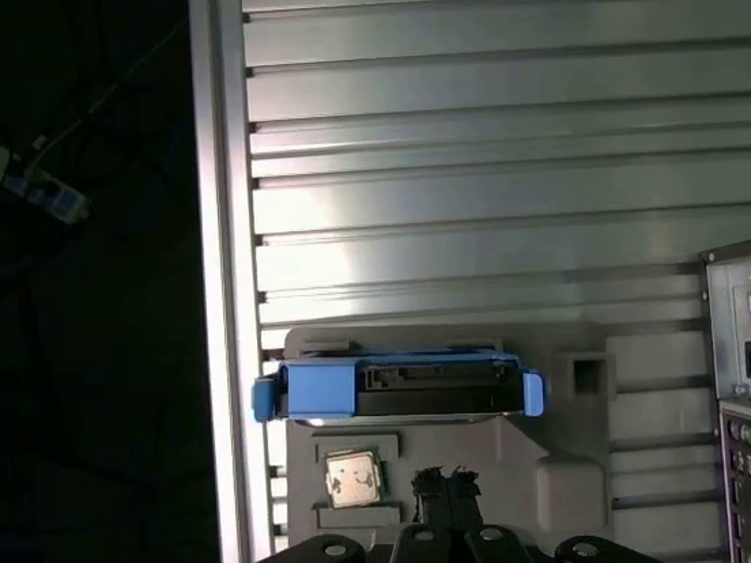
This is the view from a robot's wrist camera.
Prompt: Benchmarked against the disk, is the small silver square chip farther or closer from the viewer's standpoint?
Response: Farther.

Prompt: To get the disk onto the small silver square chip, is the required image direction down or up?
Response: Down.

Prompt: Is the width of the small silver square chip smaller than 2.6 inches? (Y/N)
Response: Y.

